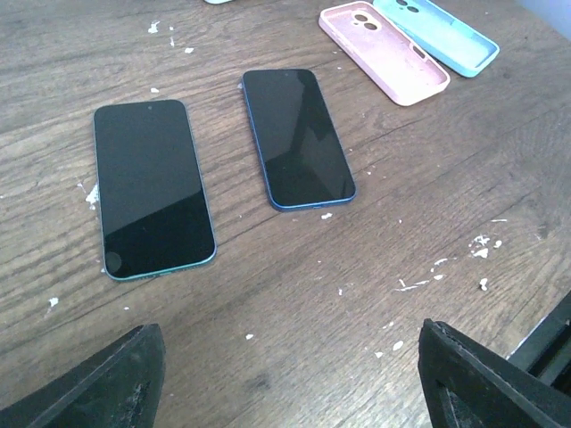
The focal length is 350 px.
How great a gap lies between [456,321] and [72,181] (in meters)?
0.293

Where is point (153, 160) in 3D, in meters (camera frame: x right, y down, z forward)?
(-0.101, -0.042, 0.259)

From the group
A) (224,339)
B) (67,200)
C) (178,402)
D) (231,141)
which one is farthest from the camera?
(231,141)

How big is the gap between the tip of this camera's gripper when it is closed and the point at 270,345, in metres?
0.133

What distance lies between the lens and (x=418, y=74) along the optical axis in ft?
1.225

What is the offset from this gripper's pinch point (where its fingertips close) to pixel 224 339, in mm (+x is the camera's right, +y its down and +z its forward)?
(-41, 41, 121)

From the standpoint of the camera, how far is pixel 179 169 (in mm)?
260

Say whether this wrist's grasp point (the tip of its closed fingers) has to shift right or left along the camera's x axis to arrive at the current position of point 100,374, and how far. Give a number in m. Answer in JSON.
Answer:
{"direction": "left", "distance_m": 0.037}

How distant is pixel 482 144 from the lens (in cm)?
34.3

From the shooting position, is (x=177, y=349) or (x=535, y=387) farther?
(x=177, y=349)

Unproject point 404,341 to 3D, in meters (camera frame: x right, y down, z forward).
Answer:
(0.078, 0.084, 0.235)

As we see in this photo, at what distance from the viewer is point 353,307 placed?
240 mm

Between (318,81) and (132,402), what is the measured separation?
0.326m

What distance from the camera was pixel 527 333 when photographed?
0.254 meters

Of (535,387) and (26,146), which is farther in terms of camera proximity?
(26,146)

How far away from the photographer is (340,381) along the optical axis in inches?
8.50

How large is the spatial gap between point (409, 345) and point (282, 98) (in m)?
0.226

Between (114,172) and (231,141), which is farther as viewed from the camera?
(231,141)

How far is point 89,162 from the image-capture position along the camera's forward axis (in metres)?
0.259

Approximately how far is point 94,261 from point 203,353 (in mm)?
93

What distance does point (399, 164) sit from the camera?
0.311m

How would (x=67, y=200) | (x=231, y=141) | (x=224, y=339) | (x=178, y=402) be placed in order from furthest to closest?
(x=231, y=141) → (x=67, y=200) → (x=224, y=339) → (x=178, y=402)

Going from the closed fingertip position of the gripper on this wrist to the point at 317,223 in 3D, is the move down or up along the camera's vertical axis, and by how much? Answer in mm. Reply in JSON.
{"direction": "up", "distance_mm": 30}

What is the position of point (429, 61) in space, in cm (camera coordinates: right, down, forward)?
(15.5, -17.1, 38.1)

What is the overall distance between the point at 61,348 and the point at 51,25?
0.296 m

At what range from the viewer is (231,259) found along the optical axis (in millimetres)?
242

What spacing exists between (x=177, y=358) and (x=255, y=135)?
178mm
